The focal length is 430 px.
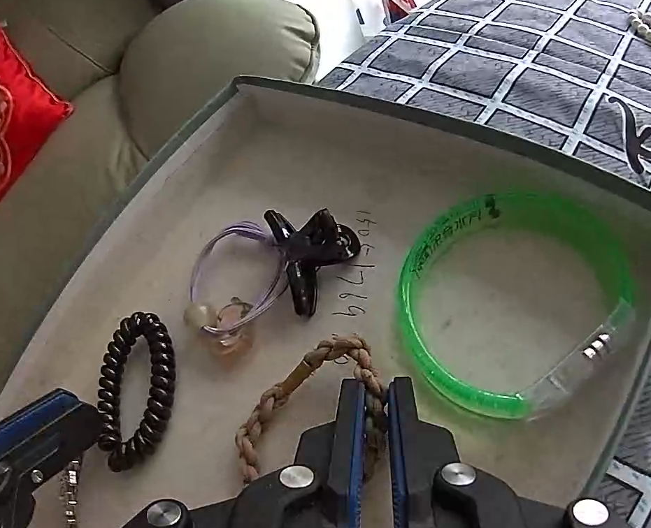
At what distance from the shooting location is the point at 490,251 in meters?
0.141

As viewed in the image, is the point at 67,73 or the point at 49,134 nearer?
the point at 49,134

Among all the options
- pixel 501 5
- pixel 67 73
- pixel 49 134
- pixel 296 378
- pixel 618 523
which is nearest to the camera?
pixel 618 523

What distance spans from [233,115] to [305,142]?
0.046 metres

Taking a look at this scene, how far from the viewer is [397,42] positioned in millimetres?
237

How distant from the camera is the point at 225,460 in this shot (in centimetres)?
13.6

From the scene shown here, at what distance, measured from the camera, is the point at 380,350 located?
138mm

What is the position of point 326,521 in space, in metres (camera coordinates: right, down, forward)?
(-0.001, 0.047, 0.069)

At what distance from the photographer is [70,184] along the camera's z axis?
0.451 m

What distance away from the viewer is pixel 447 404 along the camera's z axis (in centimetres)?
12.2

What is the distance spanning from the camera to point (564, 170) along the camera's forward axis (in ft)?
0.390

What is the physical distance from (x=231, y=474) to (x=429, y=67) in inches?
8.48

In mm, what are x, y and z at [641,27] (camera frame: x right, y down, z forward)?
(189, -152, 183)

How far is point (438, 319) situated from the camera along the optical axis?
0.136m

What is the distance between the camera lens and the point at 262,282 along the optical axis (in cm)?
16.6

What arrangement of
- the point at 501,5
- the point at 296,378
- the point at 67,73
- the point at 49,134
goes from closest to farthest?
the point at 296,378 → the point at 501,5 → the point at 49,134 → the point at 67,73

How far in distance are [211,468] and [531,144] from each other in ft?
0.506

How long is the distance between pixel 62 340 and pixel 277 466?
12.7 cm

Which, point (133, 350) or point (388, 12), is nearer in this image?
point (133, 350)

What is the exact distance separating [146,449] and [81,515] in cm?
5.6

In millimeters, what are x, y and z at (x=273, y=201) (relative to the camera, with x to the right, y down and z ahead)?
(-23, -27, 186)

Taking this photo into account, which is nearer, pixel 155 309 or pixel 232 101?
pixel 155 309

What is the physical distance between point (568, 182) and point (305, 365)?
105mm
